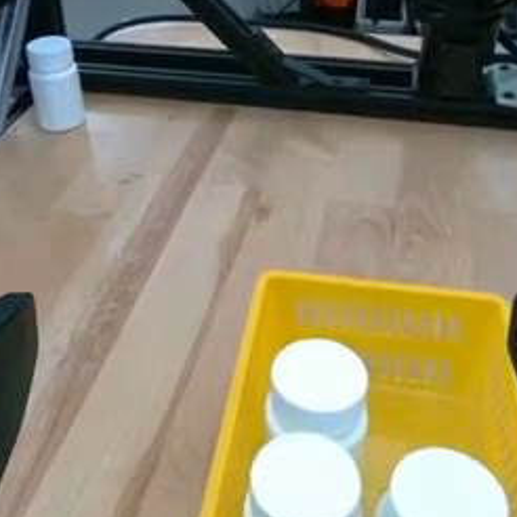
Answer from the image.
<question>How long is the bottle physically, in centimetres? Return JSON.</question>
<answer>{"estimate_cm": 7.8}</answer>
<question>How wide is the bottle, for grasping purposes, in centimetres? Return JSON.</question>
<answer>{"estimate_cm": 4.1}</answer>
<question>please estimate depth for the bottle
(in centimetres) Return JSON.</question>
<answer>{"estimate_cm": 55.0}</answer>
